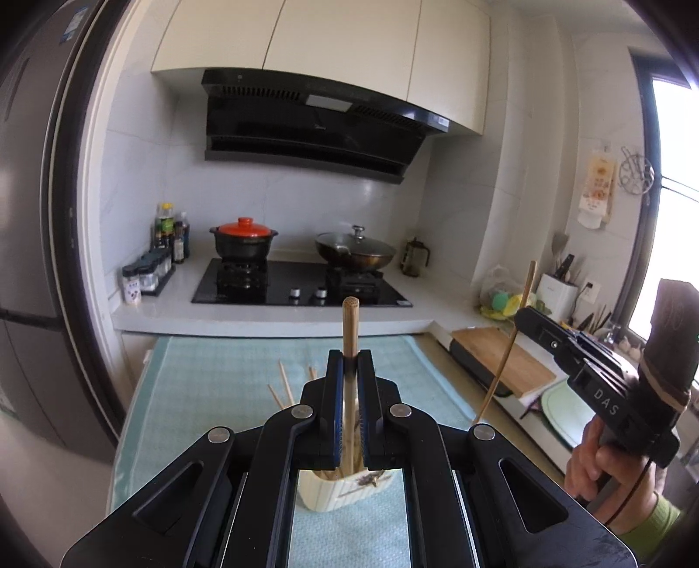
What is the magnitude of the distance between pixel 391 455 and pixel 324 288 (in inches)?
37.03

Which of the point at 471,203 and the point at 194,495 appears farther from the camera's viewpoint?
the point at 471,203

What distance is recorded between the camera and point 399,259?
4.721 ft

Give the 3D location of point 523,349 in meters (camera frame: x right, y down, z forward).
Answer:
(0.579, 0.199, 0.736)

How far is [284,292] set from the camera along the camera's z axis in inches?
35.23

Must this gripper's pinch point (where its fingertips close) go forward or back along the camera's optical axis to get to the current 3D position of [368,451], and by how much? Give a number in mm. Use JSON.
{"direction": "back", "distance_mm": 65}

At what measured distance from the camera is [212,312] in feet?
2.301

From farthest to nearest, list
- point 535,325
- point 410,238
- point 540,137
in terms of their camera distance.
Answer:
1. point 410,238
2. point 540,137
3. point 535,325

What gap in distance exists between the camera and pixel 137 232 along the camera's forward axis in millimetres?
728

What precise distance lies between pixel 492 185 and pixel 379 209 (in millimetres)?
584

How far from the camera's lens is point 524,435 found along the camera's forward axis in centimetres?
49.3

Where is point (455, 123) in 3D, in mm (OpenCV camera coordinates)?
(429, -659, 864)

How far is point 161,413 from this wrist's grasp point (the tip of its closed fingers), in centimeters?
51.0

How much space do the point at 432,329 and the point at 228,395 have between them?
67.9 cm

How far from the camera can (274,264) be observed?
1143 millimetres

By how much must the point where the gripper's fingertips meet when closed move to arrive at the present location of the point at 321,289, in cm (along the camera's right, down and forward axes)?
(-8.5, -3.6, 77.6)

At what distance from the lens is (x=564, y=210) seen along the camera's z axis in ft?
2.704

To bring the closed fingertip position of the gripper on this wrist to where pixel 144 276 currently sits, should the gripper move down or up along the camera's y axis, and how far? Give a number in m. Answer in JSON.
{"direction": "up", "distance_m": 0.075}

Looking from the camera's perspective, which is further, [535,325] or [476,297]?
[476,297]

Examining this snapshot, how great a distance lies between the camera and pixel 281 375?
0.607 m

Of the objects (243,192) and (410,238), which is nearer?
(243,192)

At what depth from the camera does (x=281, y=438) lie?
6.6 centimetres

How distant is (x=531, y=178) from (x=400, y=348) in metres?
0.890

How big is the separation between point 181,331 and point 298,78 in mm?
836

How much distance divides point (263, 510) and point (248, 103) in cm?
107.0

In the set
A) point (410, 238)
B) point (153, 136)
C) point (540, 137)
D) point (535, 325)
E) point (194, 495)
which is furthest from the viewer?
point (410, 238)

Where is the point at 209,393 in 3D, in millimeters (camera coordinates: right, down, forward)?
(-299, 225, 502)
